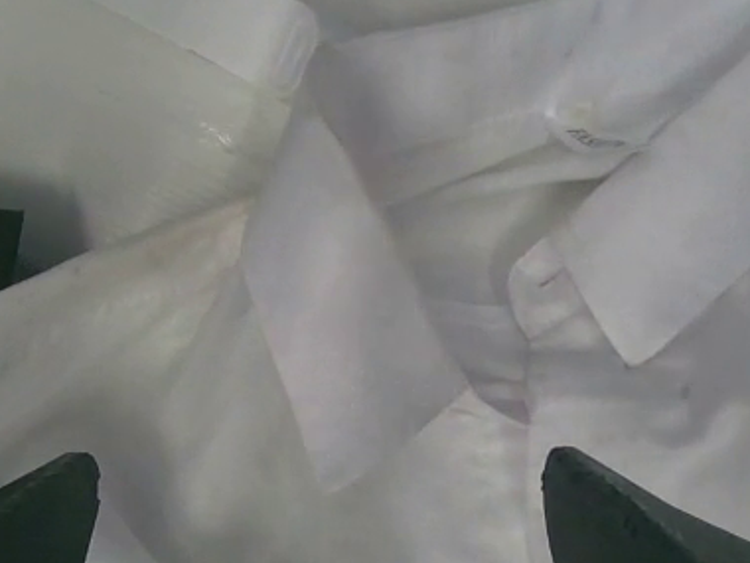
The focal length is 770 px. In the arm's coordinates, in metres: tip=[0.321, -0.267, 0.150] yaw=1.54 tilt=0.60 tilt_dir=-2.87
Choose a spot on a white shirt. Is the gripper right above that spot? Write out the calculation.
White shirt: at (648, 224)
Going straight down, the gripper lands at: (368, 377)
Gap right in the picture ~ 0.074 m
Gap up in the picture ~ 0.036 m
Picture right, in the arm's axes = (cos(yaw), sin(yaw)) = (cos(1.54), sin(1.54)) = (0.031, 1.000)
Picture up, in the arm's axes = (-sin(yaw), cos(yaw)) = (-1.000, 0.031)
Move = gap right * picture right + gap up * picture up = 0.074 * (0.031, 1.000) + 0.036 * (-1.000, 0.031) = (-0.034, 0.075) m
Goal = tip + move = (0.321, -0.267) + (-0.034, 0.075) = (0.287, -0.192) m
Length of the move = sqrt((-0.034)**2 + 0.075**2) = 0.082 m
Lined up (within 0.02 m)? 0.082 >= 0.02, so no
